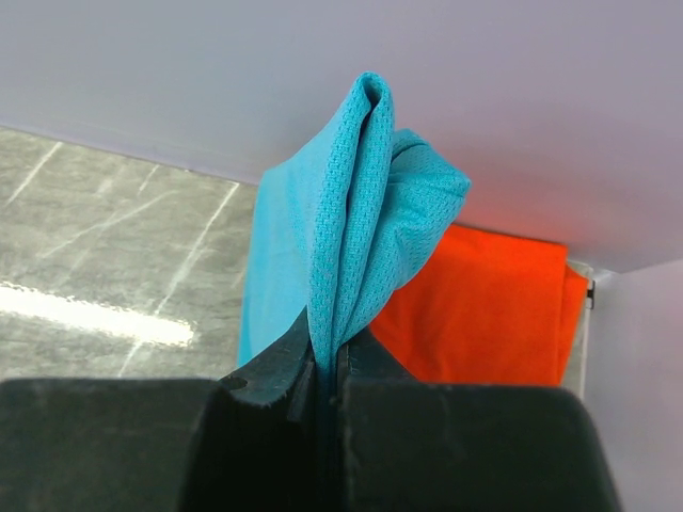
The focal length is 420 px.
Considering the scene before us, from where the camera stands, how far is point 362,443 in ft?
0.101

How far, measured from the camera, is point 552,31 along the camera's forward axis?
154 mm

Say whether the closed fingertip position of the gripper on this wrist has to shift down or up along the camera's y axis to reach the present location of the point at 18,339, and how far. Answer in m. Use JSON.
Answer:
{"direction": "down", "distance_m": 0.046}

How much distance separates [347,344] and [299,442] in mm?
37

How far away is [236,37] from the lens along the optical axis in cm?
19.2

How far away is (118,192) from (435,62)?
281 millimetres

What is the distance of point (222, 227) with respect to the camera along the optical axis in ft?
1.140

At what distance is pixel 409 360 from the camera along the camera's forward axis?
324 mm

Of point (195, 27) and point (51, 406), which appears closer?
point (51, 406)

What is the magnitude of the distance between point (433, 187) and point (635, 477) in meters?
0.354

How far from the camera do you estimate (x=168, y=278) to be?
333 millimetres

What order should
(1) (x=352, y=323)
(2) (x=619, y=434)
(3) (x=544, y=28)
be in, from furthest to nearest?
(2) (x=619, y=434), (3) (x=544, y=28), (1) (x=352, y=323)

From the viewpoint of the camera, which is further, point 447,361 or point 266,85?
point 447,361

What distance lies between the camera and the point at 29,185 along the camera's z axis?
335mm

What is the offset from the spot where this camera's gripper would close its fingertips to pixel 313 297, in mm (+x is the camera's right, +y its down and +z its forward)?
(-3, -9, -53)

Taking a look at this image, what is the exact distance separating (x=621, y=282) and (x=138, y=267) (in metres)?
0.427

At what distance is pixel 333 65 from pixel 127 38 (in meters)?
0.106

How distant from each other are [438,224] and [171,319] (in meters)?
0.280

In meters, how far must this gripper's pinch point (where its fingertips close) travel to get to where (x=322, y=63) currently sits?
0.119

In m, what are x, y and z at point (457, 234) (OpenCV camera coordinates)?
(0.090, -0.017, 0.354)

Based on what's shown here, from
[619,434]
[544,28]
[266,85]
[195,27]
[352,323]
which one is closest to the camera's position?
[352,323]

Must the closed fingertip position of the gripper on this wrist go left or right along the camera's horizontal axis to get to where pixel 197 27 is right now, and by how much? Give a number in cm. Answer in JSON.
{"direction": "left", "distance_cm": 6.4}

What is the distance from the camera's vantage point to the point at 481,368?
33.4cm

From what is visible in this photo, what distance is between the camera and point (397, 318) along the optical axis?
32.9 cm

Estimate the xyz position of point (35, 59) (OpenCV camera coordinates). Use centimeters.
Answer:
(-18.4, -11.4, 24.3)

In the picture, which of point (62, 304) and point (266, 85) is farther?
point (62, 304)

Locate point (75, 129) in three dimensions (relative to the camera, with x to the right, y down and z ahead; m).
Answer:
(-0.216, -0.098, 0.327)
